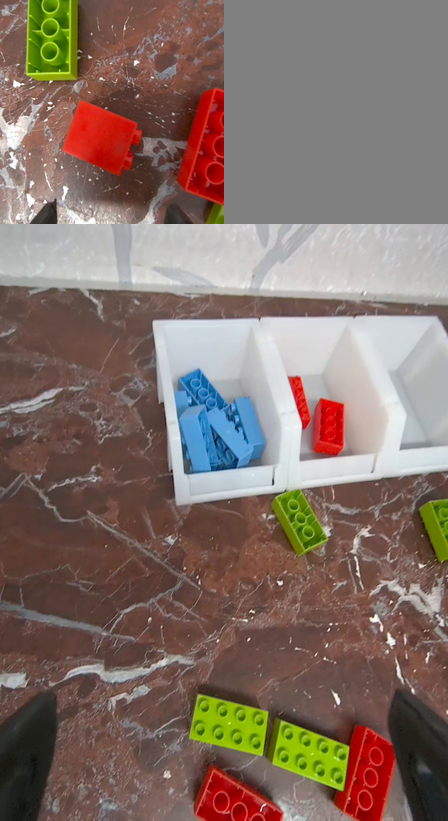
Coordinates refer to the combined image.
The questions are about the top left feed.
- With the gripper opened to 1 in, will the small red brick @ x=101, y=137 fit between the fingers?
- No
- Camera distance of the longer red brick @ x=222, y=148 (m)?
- The camera is 0.120 m from the longer red brick @ x=222, y=148.
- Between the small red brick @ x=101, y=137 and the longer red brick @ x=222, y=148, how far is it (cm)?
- Around 7.9 cm.
